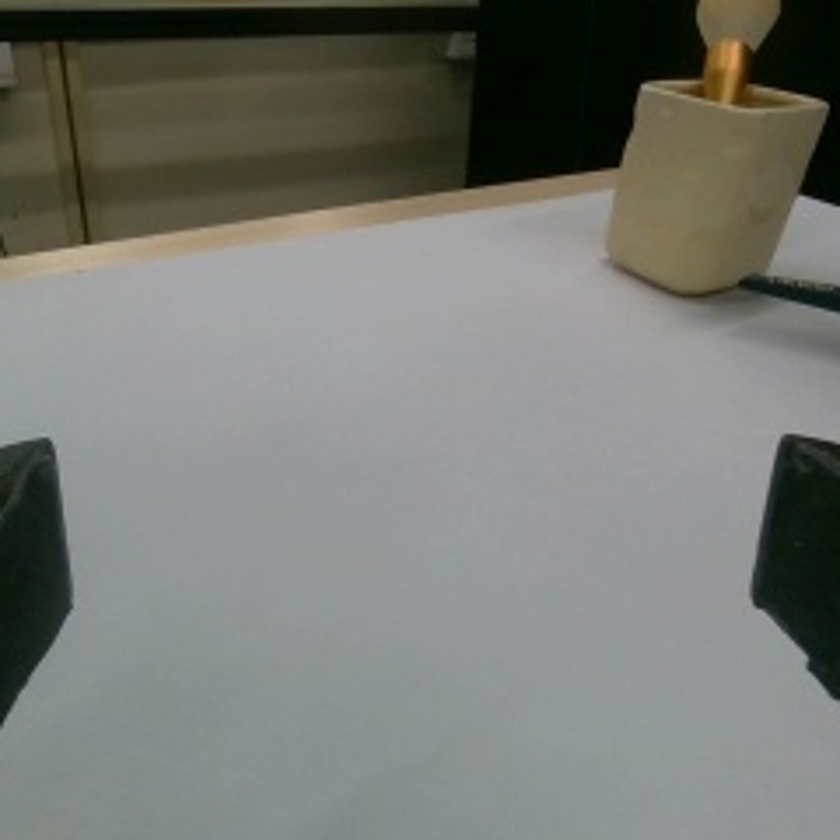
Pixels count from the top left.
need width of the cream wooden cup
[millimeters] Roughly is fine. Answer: 96 mm
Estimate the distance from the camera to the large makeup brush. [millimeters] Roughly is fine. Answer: 443 mm
